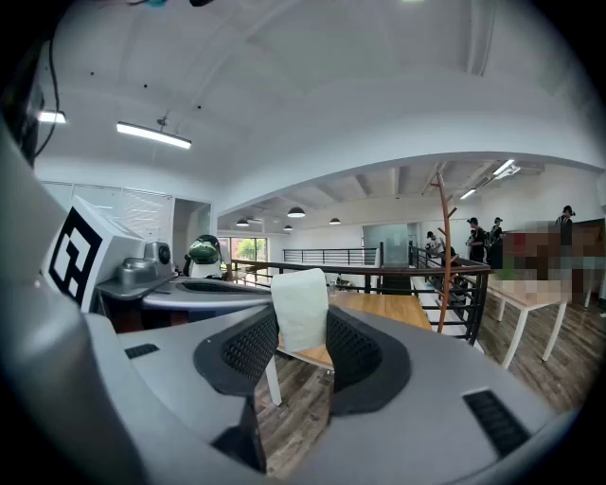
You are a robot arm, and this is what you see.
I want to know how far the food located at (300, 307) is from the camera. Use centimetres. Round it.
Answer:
10 cm
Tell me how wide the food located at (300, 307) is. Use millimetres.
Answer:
38 mm
